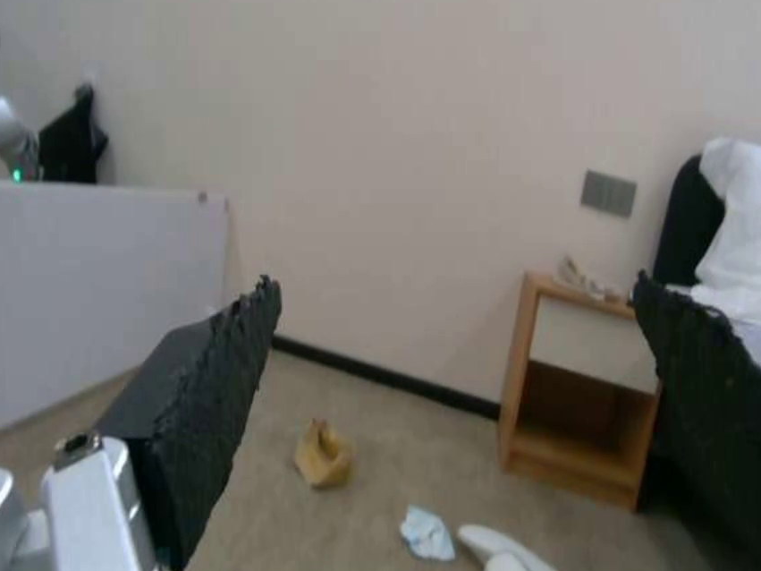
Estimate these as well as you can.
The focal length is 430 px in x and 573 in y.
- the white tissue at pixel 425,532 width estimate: 5 in.
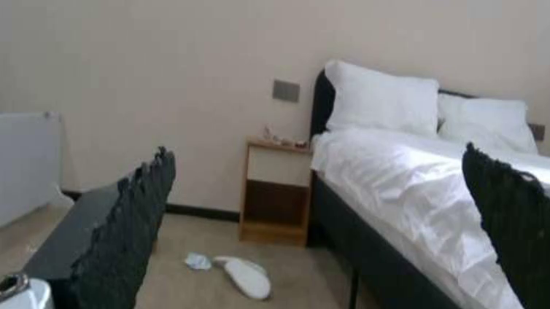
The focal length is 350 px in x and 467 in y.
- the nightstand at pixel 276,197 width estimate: 16 in.
